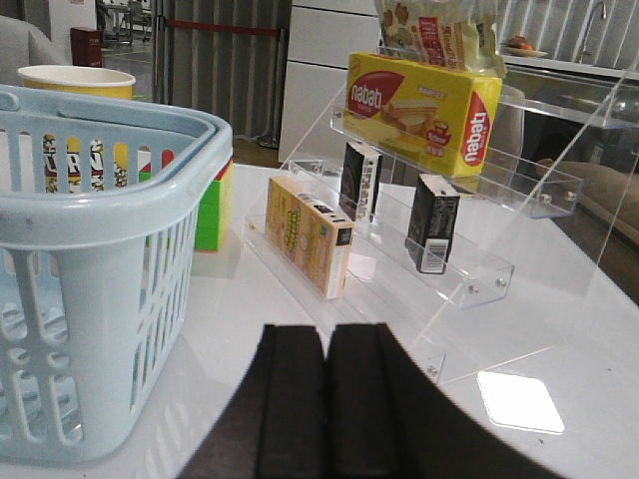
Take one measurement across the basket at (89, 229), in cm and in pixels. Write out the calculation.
Actual size ≈ 25.6 cm
Edges: (116, 99), (116, 449)
Size in pixels = 449 − 99 = 350 px
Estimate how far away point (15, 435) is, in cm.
28.2
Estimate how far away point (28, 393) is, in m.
0.272
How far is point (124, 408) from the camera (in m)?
0.293
